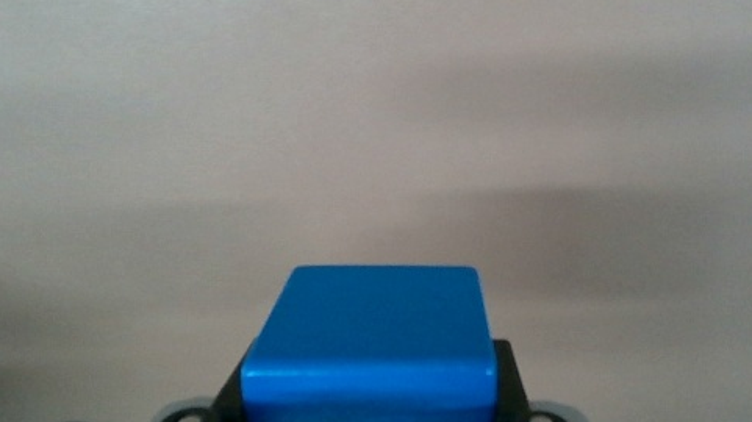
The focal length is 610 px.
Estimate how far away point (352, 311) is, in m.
0.15
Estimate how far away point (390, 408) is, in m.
0.12
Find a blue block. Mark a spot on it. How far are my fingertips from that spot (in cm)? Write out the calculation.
Where the fingertips would meet: at (386, 372), depth ≈ 16.4 cm
Blue block: at (368, 369), depth ≈ 12.5 cm
Forward = object depth − fingertip depth = 12.5 − 16.4 = -3.9 cm
Right of the fingertips ≈ -0.1 cm
Down from the fingertips ≈ -1.5 cm
Straight-line distance = √(forward² + right² + down²) = √((-3.9)² + (-0.1)² + (-1.5)²) = 4.2 cm
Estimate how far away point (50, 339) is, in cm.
33.1
